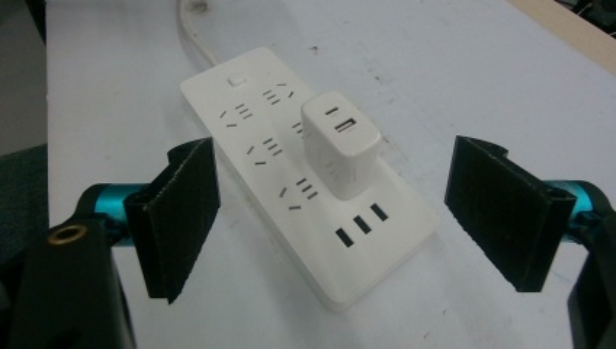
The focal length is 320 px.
1. Sweeping a ruler's edge bottom-to-top across the picture, which object does it meet first, the power strip or the white charger block at (340, 133)?
The power strip.
2. Which of the white charger block at (340, 133) or the power strip sits with a smaller gap to the image's lower border?
The power strip.
